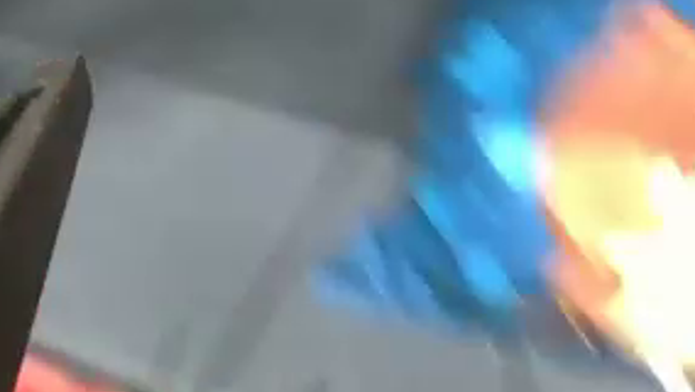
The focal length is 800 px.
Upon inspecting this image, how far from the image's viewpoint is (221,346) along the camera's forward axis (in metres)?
0.28

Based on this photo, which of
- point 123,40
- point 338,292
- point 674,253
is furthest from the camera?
point 123,40

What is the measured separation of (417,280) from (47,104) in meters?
0.19

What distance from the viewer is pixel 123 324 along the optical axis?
279mm

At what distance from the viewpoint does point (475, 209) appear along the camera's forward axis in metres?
0.25

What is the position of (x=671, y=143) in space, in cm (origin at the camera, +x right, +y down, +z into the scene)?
(9.0, -1.5, 22.1)

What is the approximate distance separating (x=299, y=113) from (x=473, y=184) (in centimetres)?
13.4

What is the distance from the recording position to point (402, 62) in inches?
15.57

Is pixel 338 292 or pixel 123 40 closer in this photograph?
pixel 338 292

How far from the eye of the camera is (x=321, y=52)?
0.40m

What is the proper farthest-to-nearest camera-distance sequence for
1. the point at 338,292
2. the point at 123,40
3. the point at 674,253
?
the point at 123,40, the point at 338,292, the point at 674,253

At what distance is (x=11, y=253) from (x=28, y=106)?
0.075 feet

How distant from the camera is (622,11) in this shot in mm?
216

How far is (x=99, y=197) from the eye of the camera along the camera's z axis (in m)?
0.32

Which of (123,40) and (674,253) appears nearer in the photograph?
(674,253)

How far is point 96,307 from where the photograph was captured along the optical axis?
11.14 inches

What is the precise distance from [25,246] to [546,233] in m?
0.17

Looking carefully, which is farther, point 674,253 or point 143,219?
point 143,219

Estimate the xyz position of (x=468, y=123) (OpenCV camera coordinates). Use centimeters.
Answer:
(3.8, -2.3, 25.0)

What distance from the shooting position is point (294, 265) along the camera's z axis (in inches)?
11.85

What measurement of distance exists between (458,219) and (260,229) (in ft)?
0.30

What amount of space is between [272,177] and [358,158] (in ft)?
0.12

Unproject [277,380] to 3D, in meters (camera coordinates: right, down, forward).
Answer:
(-0.023, 0.059, 0.267)
